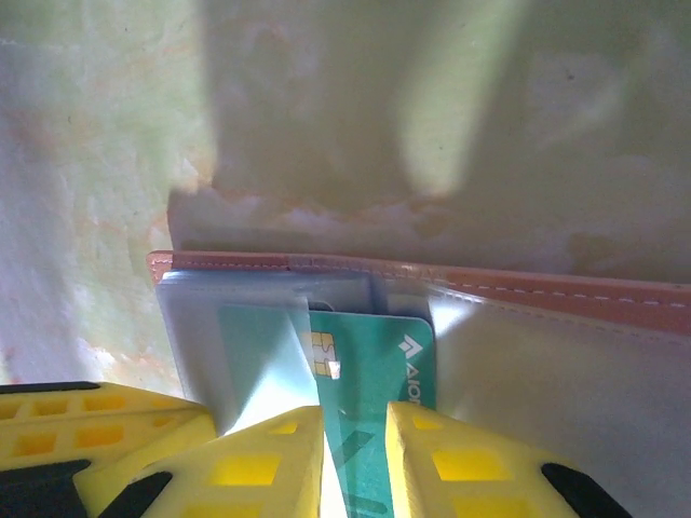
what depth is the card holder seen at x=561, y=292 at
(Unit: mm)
74 mm
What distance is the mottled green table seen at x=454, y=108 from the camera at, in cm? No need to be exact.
7 cm
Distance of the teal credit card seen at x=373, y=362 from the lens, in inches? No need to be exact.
4 in
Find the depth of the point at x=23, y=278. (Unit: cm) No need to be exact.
23 cm
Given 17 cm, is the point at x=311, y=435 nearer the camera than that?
Yes
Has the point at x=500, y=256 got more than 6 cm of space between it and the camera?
Yes
